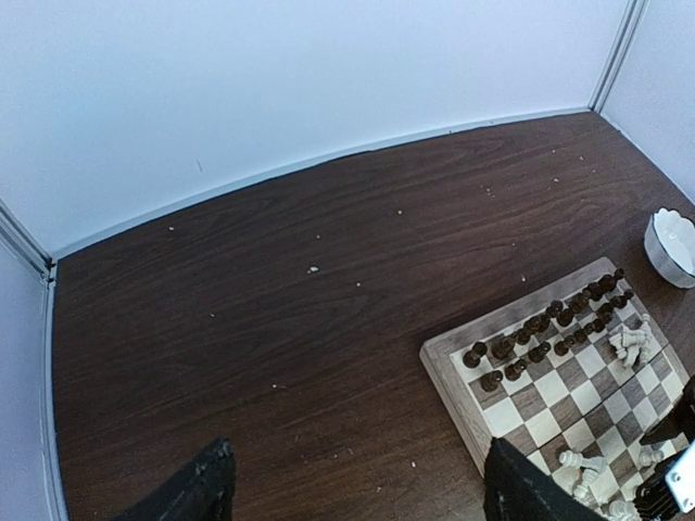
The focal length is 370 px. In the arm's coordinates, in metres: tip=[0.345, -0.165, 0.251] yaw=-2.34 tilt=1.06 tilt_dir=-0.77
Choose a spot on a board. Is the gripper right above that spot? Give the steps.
Board: at (584, 404)
Spot straight below the gripper: (359, 491)
Offset right in the picture ≈ 0.224 m
Offset up in the picture ≈ 0.062 m
Picture right, in the arm's axes = (cos(yaw), sin(yaw)) = (cos(-2.34), sin(-2.34)) = (-0.696, -0.718)
Picture up, in the arm's axes = (-sin(yaw), cos(yaw)) = (0.718, -0.696)
Move = offset right * picture right + offset up * picture up = 0.224 * (-0.696, -0.718) + 0.062 * (0.718, -0.696) = (-0.111, -0.204) m
New position = tip + move = (0.345, -0.165) + (-0.111, -0.204) = (0.234, -0.369) m
Length of the move = sqrt((-0.111)^2 + (-0.204)^2) = 0.232 m
Lined up (within 0.02 m)? 0.232 >= 0.02, so no
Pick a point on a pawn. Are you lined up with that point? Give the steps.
Pawn: at (471, 358)
Spot straight below the gripper: (359, 491)
Offset right in the picture ≈ 0.103 m
Offset up in the picture ≈ 0.115 m
Picture right, in the arm's axes = (cos(yaw), sin(yaw)) = (cos(-2.34), sin(-2.34)) = (-0.696, -0.718)
Picture up, in the arm's axes = (-sin(yaw), cos(yaw)) = (0.718, -0.696)
Move = offset right * picture right + offset up * picture up = 0.103 * (-0.696, -0.718) + 0.115 * (0.718, -0.696) = (0.011, -0.154) m
New position = tip + move = (0.345, -0.165) + (0.011, -0.154) = (0.356, -0.319) m
Length of the move = sqrt(0.011^2 + (-0.154)^2) = 0.154 m
Lined up (within 0.02 m)? 0.154 >= 0.02, so no
